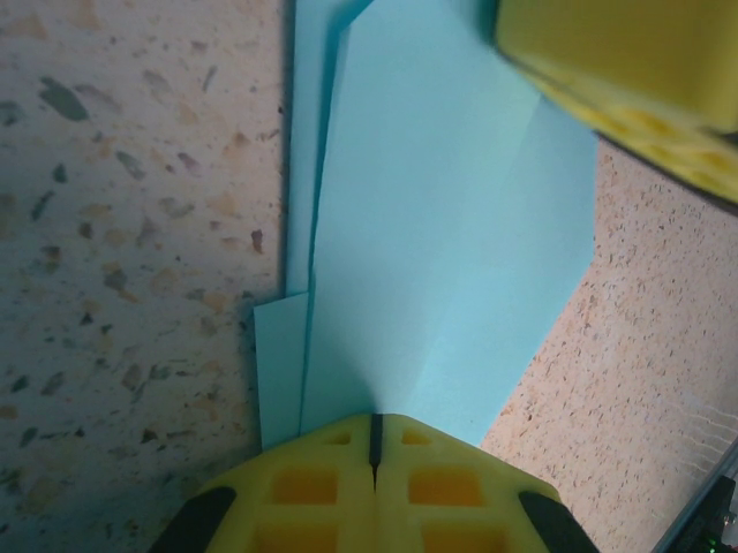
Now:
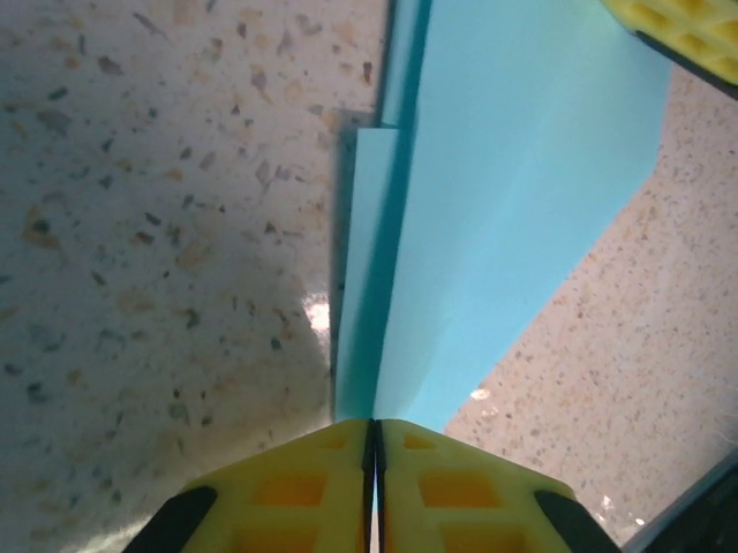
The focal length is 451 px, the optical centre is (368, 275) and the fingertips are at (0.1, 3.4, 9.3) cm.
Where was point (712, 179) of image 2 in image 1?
[645, 255]
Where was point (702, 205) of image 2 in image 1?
[640, 281]
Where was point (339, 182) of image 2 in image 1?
[235, 364]
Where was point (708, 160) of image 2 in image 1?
[640, 240]
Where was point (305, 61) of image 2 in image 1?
[175, 246]
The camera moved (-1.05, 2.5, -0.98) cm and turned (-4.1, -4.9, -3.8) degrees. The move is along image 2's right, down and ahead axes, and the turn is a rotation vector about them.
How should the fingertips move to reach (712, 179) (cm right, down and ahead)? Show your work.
Match in image 1: (645, 255)
Lens distortion: small
Corrected for the turn = (645, 255) rotated by (4.1, 4.9, 3.8) degrees = (705, 241)
Shift in y = 241 - 179 = 62 px
Pixels from centre = 241 - 275 = -34 px
Depth = (focal length · move down - pixels from centre · move ahead) / shift = (451 · 2.5 - (-34) · (-0.98)) / 62 = (1127.5 - 33.32) / 62 = 1094.18 / 62 = 17.6 cm
Right of the camera ≈ 13.6 cm
Down from the camera ≈ -3.9 cm
From the fingertips = (right, down, depth) - fingertips = (13.6, -3.9, 17.6) - (0.1, 3.4, 9.3) = (13.5, -7.3, 8.3) cm
Would closing now pinch that exact spot? no
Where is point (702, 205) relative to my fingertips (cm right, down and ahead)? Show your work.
Match in image 1: (640, 281)
Lens distortion: small
Corrected for the turn = (640, 281) rotated by (4.1, 4.9, 3.8) degrees = (696, 269)
Shift in y = 269 - 205 = 64 px
Pixels from centre = 269 - 275 = -6 px
Depth = (focal length · move down - pixels from centre · move ahead) / shift = (451 · 2.5 - (-6) · (-0.98)) / 64 = (1127.5 - 5.88) / 64 = 1121.62 / 64 = 17.5 cm
Right of the camera ≈ 13.2 cm
Down from the camera ≈ -2.8 cm
From the fingertips = (right, down, depth) - fingertips = (13.2, -2.8, 17.5) - (0.1, 3.4, 9.3) = (13.1, -6.2, 8.2) cm
Would closing now pinch that exact spot? no
